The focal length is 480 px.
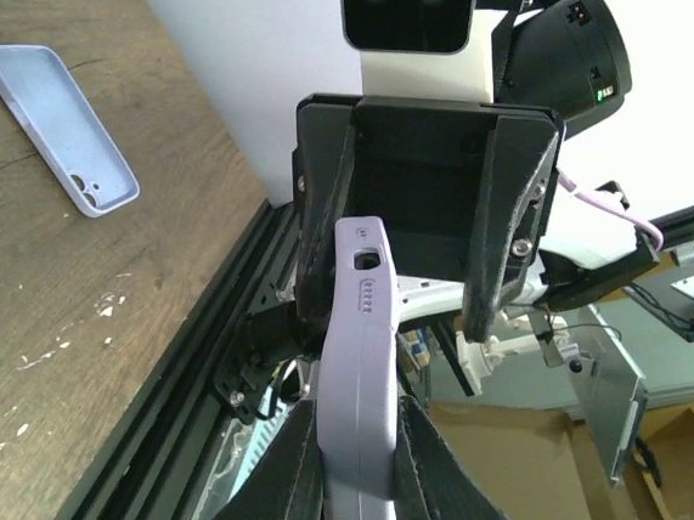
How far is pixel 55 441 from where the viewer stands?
1.057 ft

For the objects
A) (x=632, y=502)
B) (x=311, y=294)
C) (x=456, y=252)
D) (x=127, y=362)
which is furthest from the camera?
(x=632, y=502)

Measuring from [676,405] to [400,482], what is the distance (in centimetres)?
426.7

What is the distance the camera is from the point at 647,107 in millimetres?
662

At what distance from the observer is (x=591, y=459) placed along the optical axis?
3.322 m

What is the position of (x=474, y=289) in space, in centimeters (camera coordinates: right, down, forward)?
(3.2, 0.7, 11.7)

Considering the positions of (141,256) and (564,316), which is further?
(564,316)

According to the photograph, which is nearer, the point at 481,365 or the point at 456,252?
the point at 456,252

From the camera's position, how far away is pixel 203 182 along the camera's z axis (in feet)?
1.953

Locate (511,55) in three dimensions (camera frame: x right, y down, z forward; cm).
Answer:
(8.0, -10.0, 22.9)

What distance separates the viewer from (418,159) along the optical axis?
0.570 feet

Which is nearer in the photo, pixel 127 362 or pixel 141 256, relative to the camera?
pixel 127 362

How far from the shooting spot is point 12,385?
31.0 cm

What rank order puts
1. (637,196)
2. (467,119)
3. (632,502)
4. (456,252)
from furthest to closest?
1. (632,502)
2. (637,196)
3. (456,252)
4. (467,119)

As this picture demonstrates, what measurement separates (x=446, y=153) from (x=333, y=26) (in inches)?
22.56

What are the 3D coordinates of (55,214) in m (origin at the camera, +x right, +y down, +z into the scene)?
(-0.235, -0.037, 0.383)

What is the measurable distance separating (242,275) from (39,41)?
0.315m

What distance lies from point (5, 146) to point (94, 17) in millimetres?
233

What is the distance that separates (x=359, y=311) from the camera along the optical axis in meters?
0.084

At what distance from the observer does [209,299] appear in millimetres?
526

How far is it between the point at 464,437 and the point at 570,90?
3.773 m

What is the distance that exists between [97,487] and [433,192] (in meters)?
0.321

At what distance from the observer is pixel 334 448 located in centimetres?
6.8
